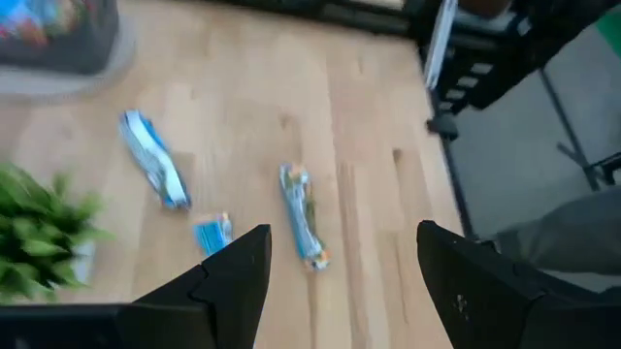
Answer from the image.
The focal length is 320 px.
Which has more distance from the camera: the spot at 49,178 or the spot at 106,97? The spot at 106,97.
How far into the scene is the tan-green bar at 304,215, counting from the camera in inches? About 14.7 in.
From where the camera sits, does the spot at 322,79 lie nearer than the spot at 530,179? Yes.
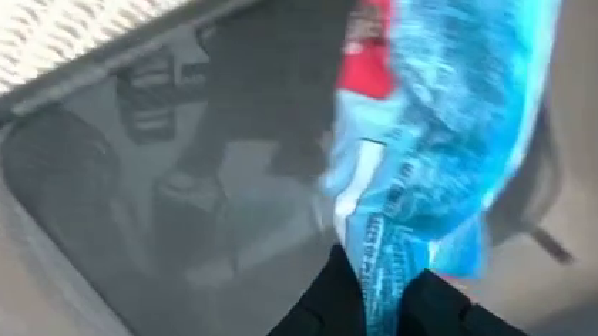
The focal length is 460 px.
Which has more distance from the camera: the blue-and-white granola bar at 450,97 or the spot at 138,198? The spot at 138,198.
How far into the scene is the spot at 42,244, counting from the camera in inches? About 6.7 in.
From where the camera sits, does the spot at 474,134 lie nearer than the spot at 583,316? Yes.
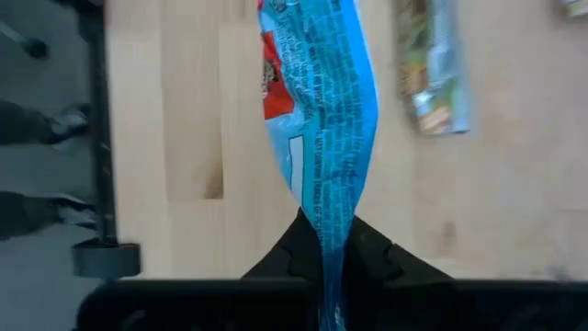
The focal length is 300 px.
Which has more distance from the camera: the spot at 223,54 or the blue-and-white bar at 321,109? The spot at 223,54.
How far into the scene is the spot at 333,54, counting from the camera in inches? About 2.9 in.
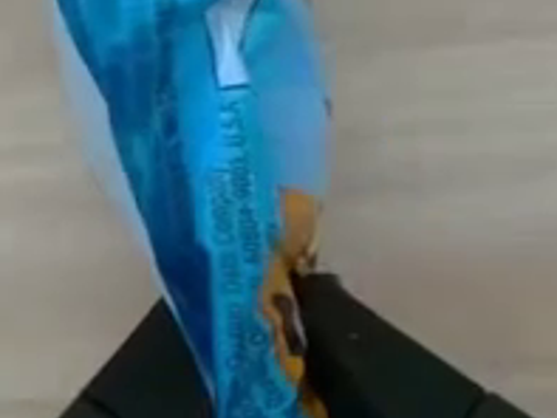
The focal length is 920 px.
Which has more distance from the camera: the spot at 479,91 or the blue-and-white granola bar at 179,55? The spot at 479,91.
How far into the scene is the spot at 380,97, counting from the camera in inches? About 5.3 in.
